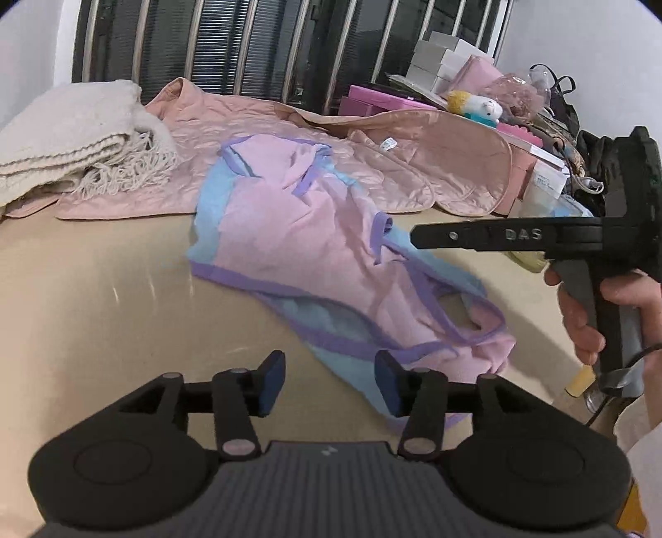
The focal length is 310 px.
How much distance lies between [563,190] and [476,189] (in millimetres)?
284

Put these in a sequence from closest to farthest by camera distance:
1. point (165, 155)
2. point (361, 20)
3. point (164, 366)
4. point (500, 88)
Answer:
point (164, 366) < point (165, 155) < point (500, 88) < point (361, 20)

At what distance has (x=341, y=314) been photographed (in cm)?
22.2

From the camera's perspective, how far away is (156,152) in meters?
0.322

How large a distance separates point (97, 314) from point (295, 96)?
87.9 centimetres

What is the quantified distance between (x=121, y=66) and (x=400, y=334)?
86.7cm

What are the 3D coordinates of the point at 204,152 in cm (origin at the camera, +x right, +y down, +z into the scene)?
(-20.1, -20.6, 43.4)

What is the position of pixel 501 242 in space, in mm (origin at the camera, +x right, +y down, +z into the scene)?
(103, -24, 167)

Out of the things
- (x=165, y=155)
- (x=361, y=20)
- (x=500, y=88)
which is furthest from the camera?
(x=361, y=20)

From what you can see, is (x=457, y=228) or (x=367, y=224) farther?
(x=367, y=224)

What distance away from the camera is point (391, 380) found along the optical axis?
102 millimetres

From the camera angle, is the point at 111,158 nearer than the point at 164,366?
No

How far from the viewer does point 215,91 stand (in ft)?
2.244

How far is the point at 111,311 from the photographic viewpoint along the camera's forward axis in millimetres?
181

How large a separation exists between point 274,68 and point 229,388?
38.32 inches

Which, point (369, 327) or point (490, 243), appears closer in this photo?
point (490, 243)

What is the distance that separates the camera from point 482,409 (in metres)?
0.072

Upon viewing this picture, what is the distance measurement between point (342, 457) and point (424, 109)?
671mm

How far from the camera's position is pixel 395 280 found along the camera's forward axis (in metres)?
0.251

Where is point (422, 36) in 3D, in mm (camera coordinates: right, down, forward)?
(289, -778, 722)

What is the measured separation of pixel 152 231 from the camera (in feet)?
0.859

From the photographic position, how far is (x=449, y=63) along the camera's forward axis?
0.642 metres

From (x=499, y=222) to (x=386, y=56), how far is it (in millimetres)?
880
